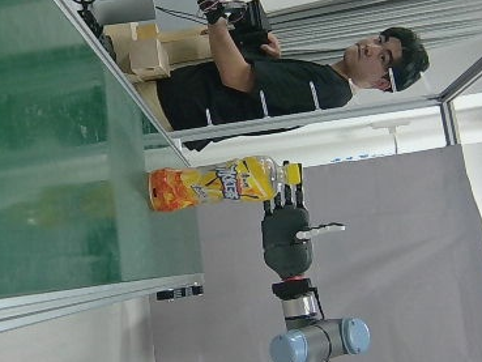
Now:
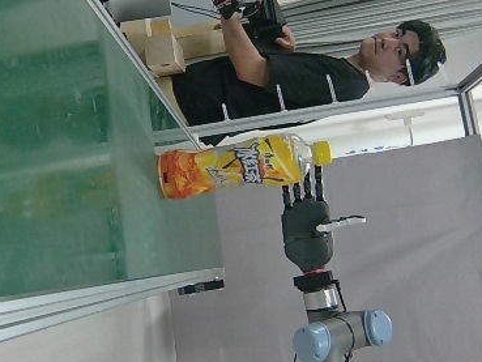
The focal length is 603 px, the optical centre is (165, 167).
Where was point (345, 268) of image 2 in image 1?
[324, 276]
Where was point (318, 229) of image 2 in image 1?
[297, 236]
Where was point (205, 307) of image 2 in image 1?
[185, 313]
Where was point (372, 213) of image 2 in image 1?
[352, 221]
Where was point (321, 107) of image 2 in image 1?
[305, 114]
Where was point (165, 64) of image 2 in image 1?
[149, 68]
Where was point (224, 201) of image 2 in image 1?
[205, 207]
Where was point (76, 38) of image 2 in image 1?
[41, 37]
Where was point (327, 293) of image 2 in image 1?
[305, 300]
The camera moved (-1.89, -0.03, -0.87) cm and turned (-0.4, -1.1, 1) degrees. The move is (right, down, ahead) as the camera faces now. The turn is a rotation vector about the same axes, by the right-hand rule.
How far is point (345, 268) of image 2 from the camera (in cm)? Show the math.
Same point in image 1: (324, 276)
Lens distortion: small
Without the rotation = (324, 276) rotated by (0.4, 1.1, -1) degrees = (338, 269)
Shift in x = 338 − 345 = -7 px, too small to triangulate
Depth ≈ 167.1 cm
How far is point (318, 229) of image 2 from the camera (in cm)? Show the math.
Same point in image 1: (297, 236)
Lens distortion: small
Without the rotation = (297, 236) rotated by (0.4, 1.1, -1) degrees = (310, 230)
Shift in x = 310 − 318 = -8 px, too small to triangulate
Depth ≈ 135.3 cm
